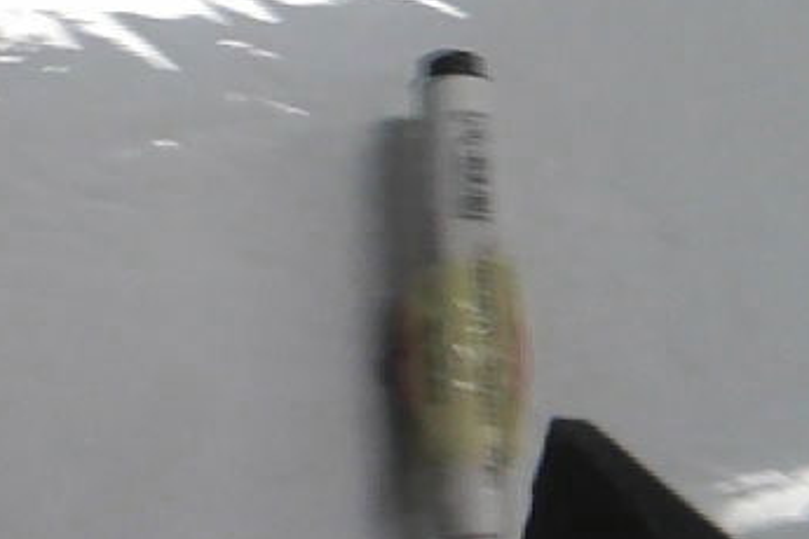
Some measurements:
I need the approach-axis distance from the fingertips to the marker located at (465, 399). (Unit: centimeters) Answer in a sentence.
The gripper's remaining advance to be level with the marker located at (465, 399) is 11.1 centimeters.
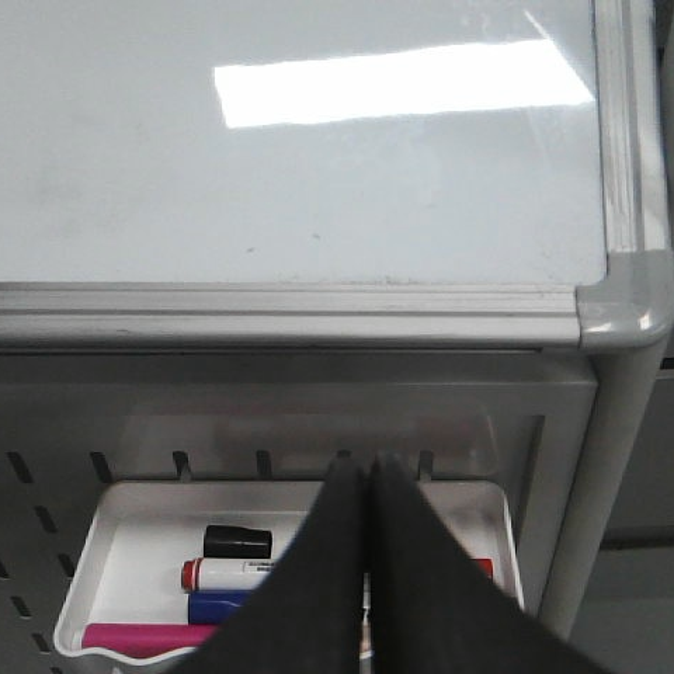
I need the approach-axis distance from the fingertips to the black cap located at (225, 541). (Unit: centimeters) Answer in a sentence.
The gripper's remaining advance to be level with the black cap located at (225, 541) is 18.1 centimeters.
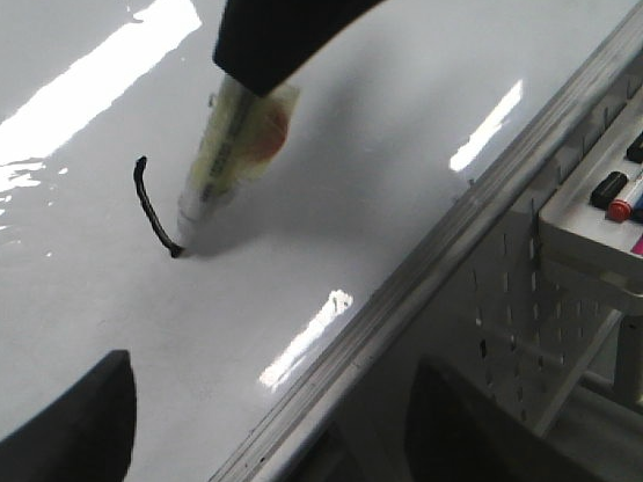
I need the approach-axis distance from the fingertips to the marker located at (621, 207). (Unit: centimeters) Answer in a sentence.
The gripper's remaining advance to be level with the marker located at (621, 207) is 31.9 centimeters.
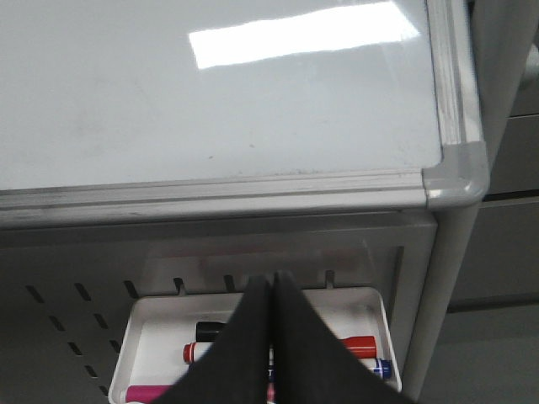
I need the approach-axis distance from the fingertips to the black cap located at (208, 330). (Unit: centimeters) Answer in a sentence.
The gripper's remaining advance to be level with the black cap located at (208, 330) is 17.3 centimeters.
